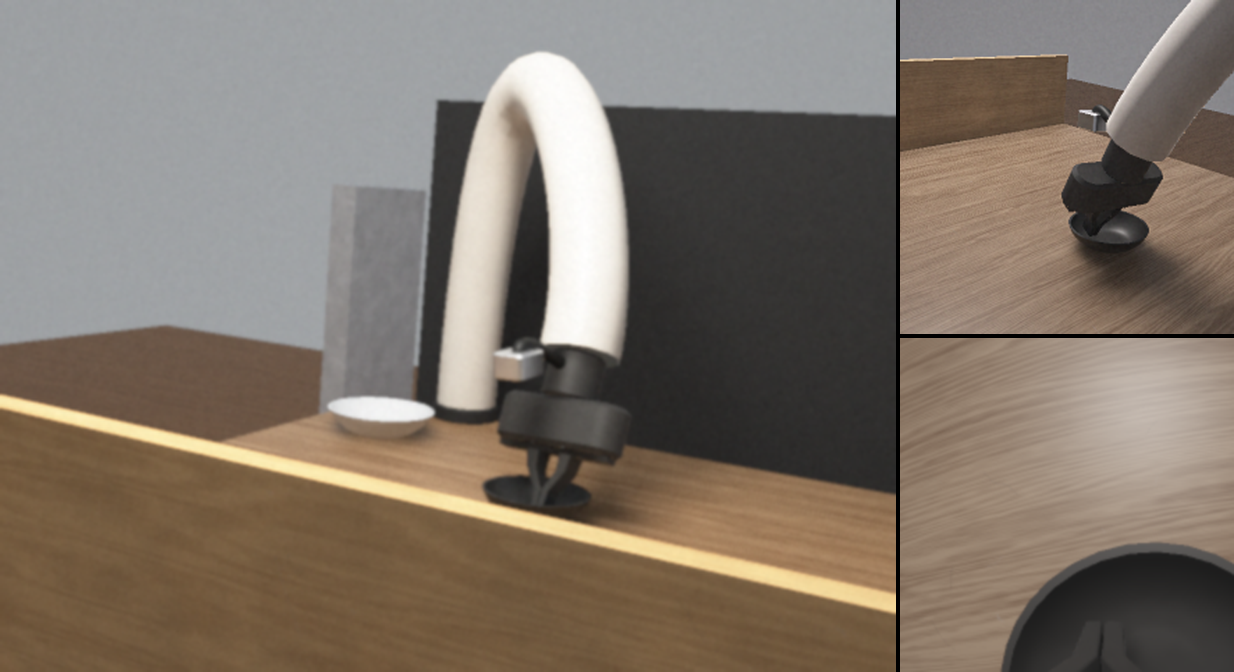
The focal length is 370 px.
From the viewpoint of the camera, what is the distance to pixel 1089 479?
147 millimetres

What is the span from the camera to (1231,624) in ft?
0.38

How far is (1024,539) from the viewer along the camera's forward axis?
0.15 meters

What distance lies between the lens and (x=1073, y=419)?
0.501 feet

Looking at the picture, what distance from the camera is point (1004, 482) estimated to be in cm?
15.6

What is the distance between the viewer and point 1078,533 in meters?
0.14

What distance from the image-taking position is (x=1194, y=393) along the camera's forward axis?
14.2 cm
